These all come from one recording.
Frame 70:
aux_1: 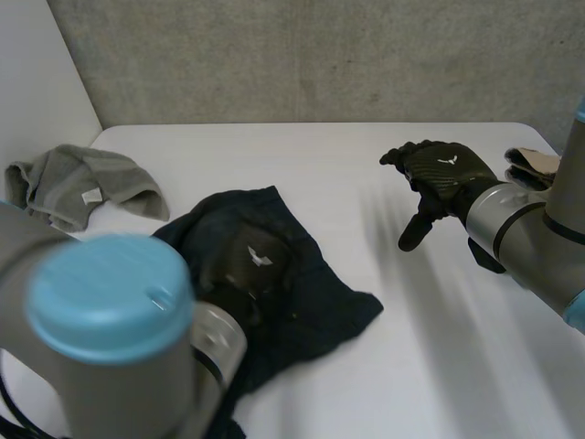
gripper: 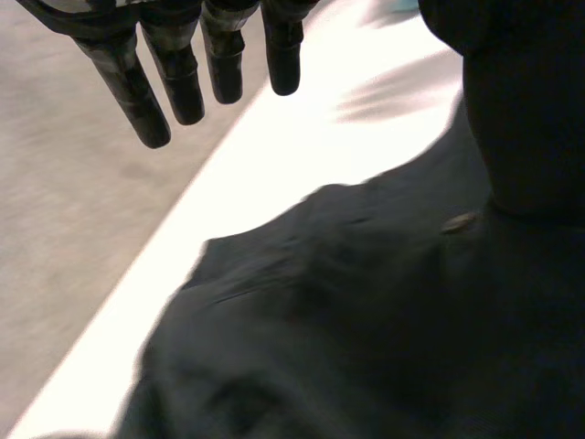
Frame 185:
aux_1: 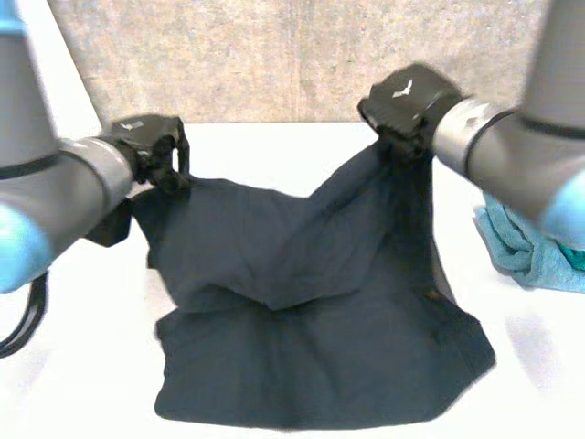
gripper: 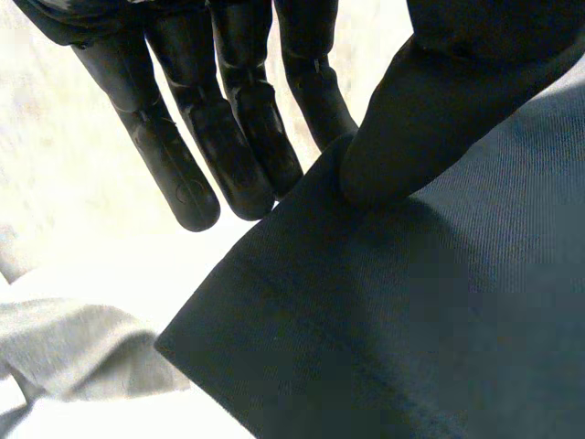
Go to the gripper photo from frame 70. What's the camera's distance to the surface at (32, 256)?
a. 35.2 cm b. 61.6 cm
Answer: b
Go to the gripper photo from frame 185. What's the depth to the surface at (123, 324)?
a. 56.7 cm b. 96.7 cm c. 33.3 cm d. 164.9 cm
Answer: c
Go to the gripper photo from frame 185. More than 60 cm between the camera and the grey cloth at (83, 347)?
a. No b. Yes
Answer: a
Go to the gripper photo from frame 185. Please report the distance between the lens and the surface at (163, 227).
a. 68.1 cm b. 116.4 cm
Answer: a
